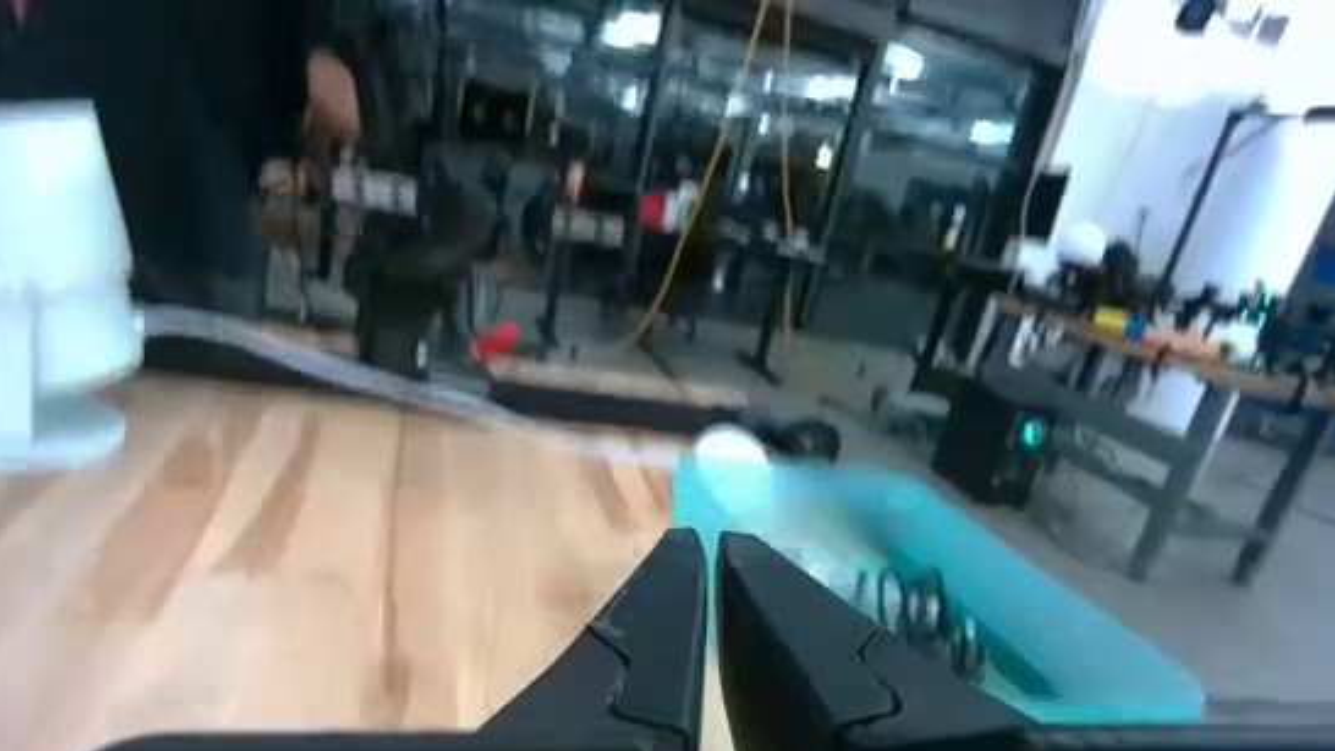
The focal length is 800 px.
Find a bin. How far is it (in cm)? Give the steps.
Position in the image: (1020, 642)
Edges: (676, 478), (1202, 690)
Size in the image = sqrt((1202 - 676)^2 + (690 - 478)^2) = 567 px
True size ≈ 29.2 cm
Depth = focal length * true size / size in the image = 800 * 29.2 / 567 = 41.2 cm
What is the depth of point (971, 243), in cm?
417.5
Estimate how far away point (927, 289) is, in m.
4.929
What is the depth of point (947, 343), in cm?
460.2
